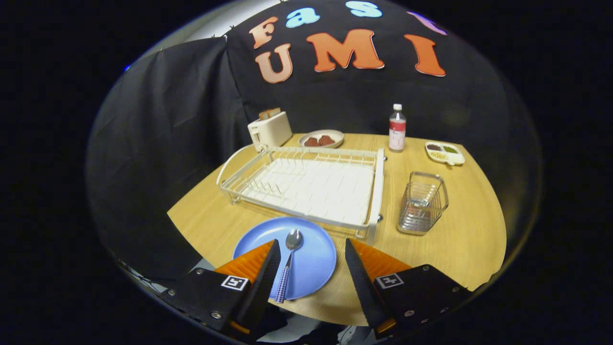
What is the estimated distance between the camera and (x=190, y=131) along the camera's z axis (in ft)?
2.394

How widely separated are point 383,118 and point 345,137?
225mm

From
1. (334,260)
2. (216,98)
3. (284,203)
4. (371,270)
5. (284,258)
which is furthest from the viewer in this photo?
(216,98)

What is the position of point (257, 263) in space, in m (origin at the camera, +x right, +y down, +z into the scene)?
(-0.039, 0.071, 0.094)

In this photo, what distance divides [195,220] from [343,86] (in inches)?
34.40

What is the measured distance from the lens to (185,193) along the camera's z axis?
790 millimetres

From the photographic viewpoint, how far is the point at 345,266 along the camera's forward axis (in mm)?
225

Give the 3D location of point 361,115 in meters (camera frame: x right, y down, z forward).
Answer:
(0.246, -0.355, 0.680)

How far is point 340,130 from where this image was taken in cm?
79.4

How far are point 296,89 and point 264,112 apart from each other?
11.02 inches

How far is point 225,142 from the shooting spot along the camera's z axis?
956 millimetres

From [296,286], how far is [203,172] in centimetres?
101.8

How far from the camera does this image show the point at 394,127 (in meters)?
0.435

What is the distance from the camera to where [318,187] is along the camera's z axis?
0.406 metres

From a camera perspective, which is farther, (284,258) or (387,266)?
(284,258)

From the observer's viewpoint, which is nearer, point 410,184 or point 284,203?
point 410,184

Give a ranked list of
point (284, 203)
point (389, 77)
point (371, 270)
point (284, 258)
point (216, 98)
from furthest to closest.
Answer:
point (216, 98) > point (389, 77) > point (284, 203) > point (284, 258) > point (371, 270)

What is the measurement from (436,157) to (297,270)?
540mm

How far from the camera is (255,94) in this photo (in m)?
0.859

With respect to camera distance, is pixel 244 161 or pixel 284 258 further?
pixel 244 161

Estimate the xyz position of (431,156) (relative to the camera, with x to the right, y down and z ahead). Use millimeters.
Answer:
(400, -83, 405)

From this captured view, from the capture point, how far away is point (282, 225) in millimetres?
313

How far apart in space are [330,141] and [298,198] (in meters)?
0.349
